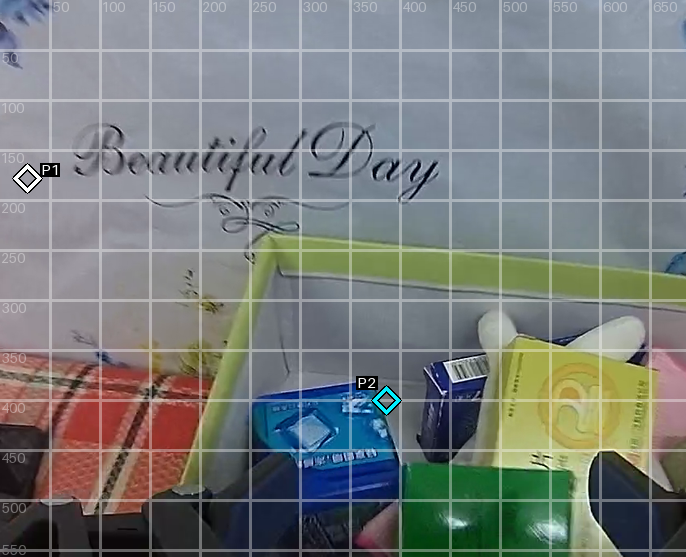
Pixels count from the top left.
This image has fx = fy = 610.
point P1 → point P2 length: 22.0cm
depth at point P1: 27.7cm
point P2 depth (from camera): 30.6cm
